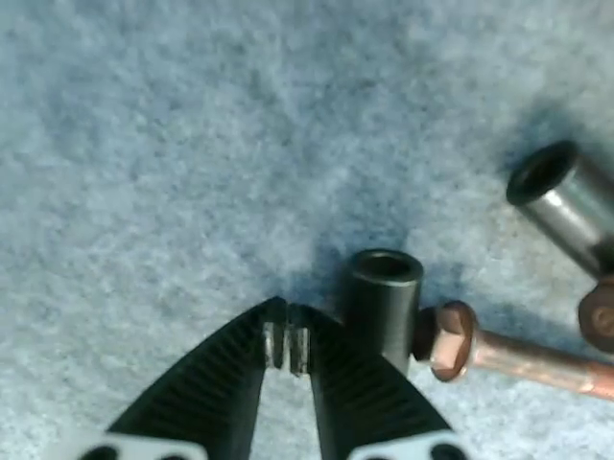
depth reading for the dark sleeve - 9.8 cm.
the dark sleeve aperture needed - 1.7 cm.
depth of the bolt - 11.1 cm.
